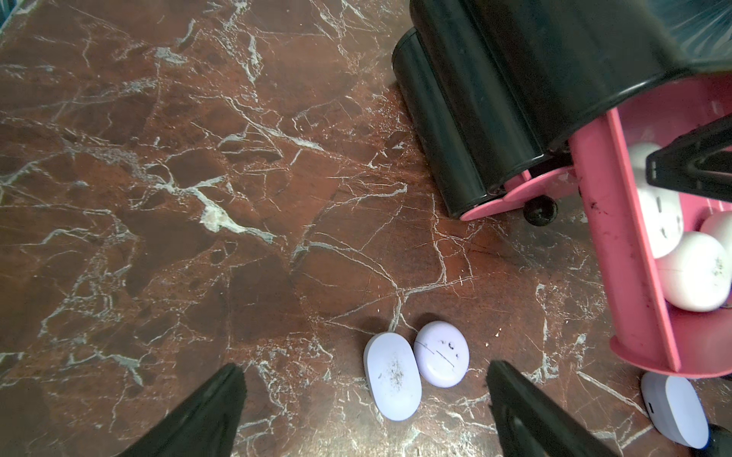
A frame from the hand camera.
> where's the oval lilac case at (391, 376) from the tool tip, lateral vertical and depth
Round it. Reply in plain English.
The oval lilac case at (391, 376) is 2 centimeters to the right, 10 centimeters down and 7 centimeters forward.
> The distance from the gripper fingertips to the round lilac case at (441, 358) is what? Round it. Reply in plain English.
Approximately 15 centimeters.
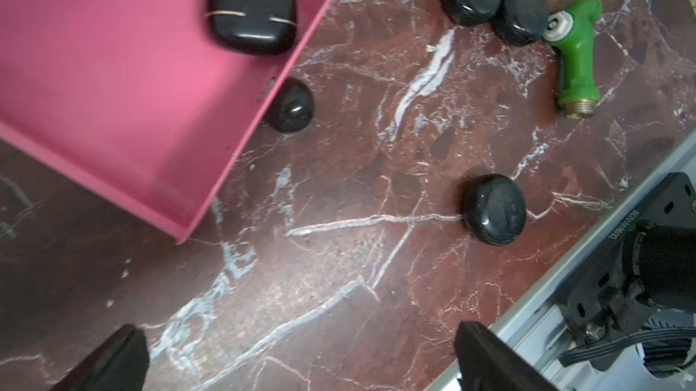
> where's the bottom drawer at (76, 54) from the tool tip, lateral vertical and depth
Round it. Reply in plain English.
The bottom drawer at (76, 54) is 12 centimeters to the left, 5 centimeters up and 11 centimeters forward.
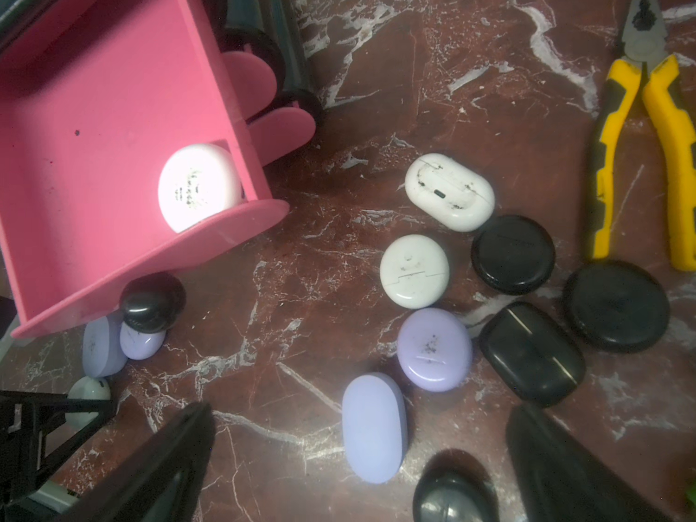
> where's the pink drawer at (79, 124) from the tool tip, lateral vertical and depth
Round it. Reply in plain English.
The pink drawer at (79, 124) is 19 centimeters to the left, 6 centimeters up and 16 centimeters forward.
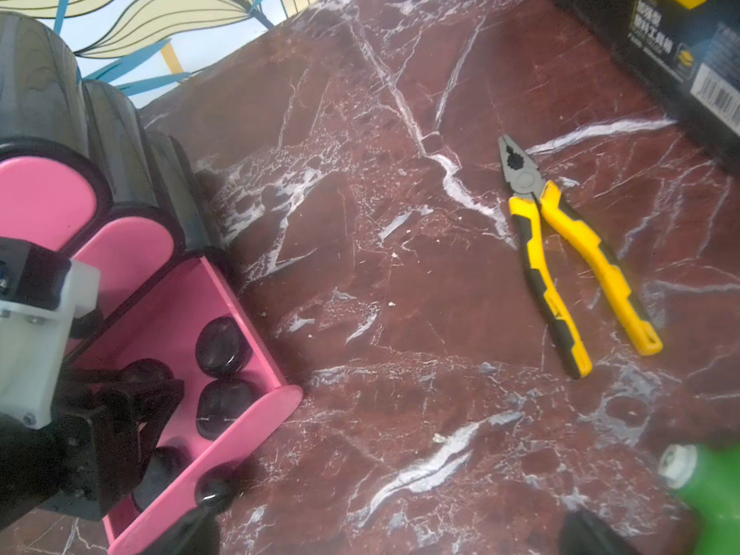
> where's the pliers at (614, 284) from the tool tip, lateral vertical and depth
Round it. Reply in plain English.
The pliers at (614, 284) is 14 centimeters to the right, 1 centimeter up and 14 centimeters forward.
